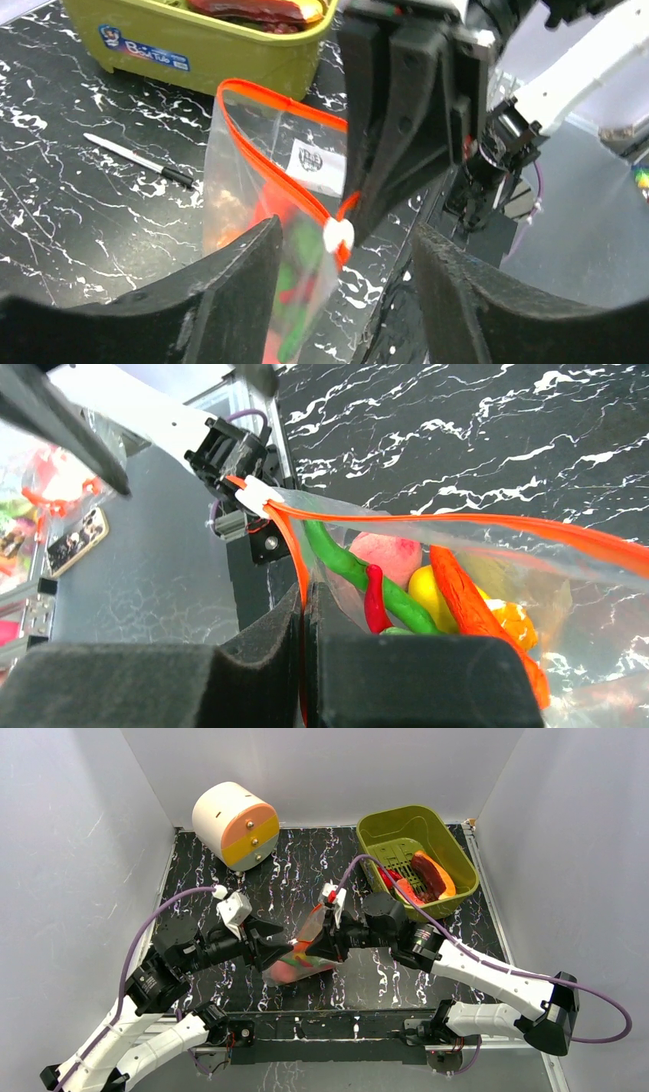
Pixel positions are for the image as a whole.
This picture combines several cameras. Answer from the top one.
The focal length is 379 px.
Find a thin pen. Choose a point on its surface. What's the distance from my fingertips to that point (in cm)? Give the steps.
Where the fingertips would meet: pixel (344, 228), depth ≈ 14.9 cm
Thin pen: pixel (139, 159), depth ≈ 49.5 cm
Ahead = object depth - fingertip depth = 49.5 - 14.9 = 34.6 cm
Right of the fingertips ≈ -27.5 cm
Down from the fingertips ≈ -4.6 cm
Total distance = sqrt(ahead^2 + right^2 + down^2) = sqrt(34.6^2 + (-27.5)^2 + (-4.6)^2) = 44.4 cm
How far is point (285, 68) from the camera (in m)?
0.50
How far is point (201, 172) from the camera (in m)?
0.51
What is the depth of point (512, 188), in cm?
60.4
